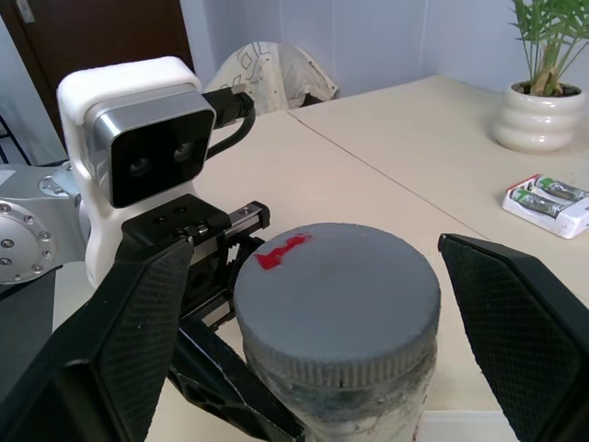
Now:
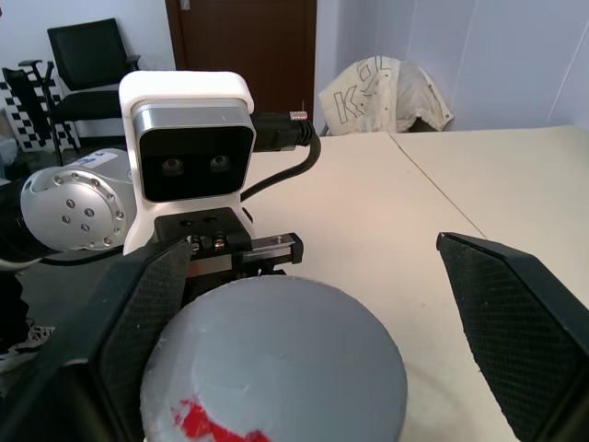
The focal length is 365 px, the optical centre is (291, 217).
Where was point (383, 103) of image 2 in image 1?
[271, 87]
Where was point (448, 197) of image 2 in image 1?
[357, 155]
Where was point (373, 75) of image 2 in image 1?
[254, 62]
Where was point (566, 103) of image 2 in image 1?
[429, 57]
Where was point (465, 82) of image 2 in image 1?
[341, 53]
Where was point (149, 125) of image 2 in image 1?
moved
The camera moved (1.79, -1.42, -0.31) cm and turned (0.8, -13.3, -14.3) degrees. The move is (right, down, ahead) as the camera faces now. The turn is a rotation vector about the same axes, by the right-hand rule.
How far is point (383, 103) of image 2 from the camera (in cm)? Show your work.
Match in image 1: (271, 87)
Lens distortion: small
Without the rotation = (271, 87) rotated by (-0.8, 13.3, 14.3) degrees = (389, 99)
Disparity in x = 389 − 383 = 6 px, too small to triangulate
Estimated depth ≈ 125.0 cm
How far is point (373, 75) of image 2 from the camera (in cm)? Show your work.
Match in image 1: (254, 62)
Lens distortion: small
Without the rotation = (254, 62) rotated by (-0.8, 13.3, 14.3) degrees = (378, 72)
Disparity in x = 378 − 373 = 5 px, too small to triangulate
Estimated depth ≈ 134.2 cm
